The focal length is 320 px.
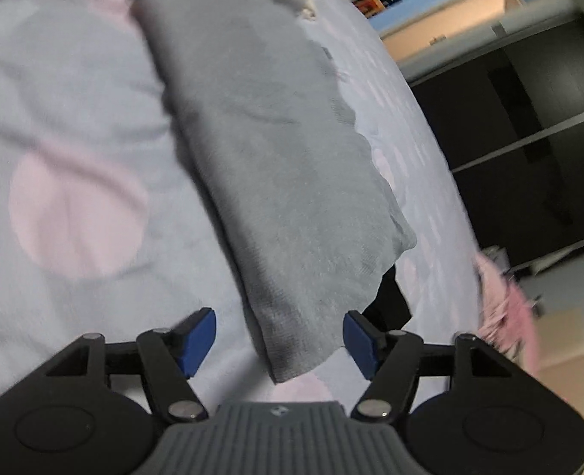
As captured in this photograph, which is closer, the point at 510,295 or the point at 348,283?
the point at 348,283

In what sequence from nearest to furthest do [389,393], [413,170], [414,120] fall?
[389,393] → [413,170] → [414,120]

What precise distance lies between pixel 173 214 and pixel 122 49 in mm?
115

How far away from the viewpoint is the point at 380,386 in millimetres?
66

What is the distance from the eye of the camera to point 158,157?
6.18 inches

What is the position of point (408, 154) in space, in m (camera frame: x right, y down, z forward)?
(0.273, -0.193, 0.702)

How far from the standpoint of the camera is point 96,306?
11.1cm

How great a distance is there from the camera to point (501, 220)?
2134mm

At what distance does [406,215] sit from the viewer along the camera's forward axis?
1.661 ft

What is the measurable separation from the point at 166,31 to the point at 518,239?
2692 millimetres

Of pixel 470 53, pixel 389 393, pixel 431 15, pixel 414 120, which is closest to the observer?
pixel 389 393

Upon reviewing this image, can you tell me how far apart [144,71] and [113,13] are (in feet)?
0.195

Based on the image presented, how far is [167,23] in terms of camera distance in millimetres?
177

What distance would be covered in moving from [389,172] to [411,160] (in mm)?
244

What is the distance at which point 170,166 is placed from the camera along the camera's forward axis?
0.161 meters

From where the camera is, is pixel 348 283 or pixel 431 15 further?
pixel 431 15

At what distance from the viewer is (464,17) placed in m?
2.837

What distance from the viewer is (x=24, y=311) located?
86 mm

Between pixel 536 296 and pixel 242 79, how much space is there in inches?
94.51

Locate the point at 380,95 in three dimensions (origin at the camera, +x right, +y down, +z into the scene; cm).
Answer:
(21.3, -34.0, 69.7)

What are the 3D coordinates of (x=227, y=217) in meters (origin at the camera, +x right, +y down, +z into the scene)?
(-0.036, -0.011, 0.178)

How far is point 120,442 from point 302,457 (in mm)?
32

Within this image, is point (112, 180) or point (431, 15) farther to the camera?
point (431, 15)
